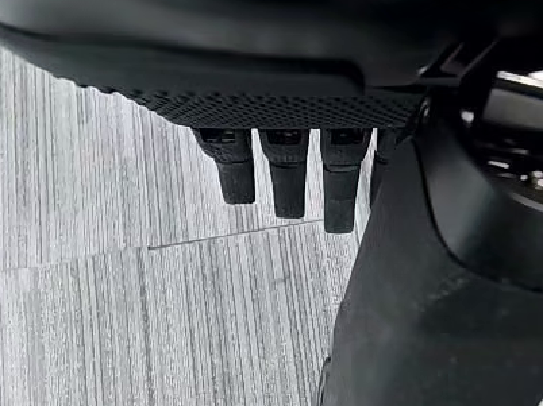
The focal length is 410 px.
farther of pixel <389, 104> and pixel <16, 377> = pixel <16, 377>
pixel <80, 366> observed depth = 0.628 m
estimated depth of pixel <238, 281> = 0.578 m
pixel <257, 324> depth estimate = 0.561 m
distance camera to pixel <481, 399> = 0.059 m
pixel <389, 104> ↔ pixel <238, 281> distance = 0.530 m
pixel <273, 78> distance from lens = 0.058 m
